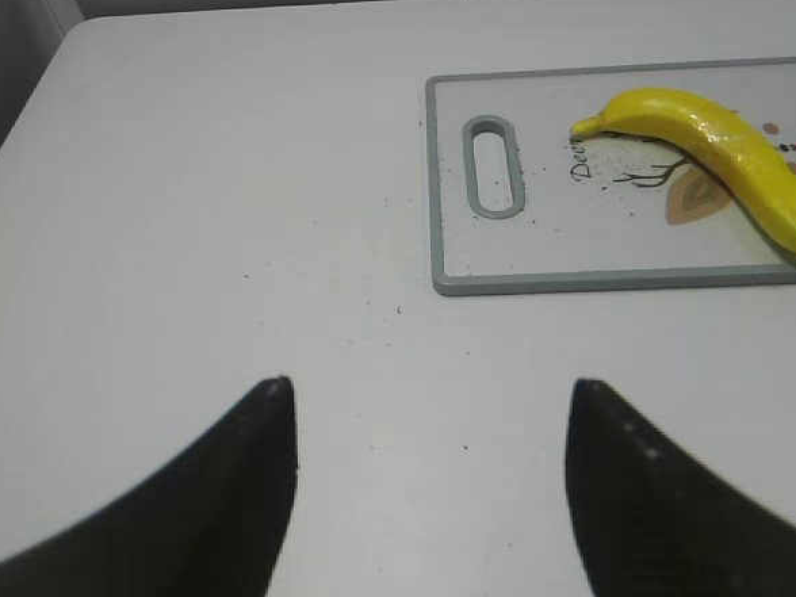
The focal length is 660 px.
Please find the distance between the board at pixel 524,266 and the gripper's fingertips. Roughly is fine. ~31 centimetres
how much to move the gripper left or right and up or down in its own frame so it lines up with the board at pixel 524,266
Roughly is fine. 6 centimetres to the right, 9 centimetres down
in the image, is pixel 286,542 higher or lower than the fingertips lower
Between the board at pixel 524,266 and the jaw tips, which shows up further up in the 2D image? the board at pixel 524,266
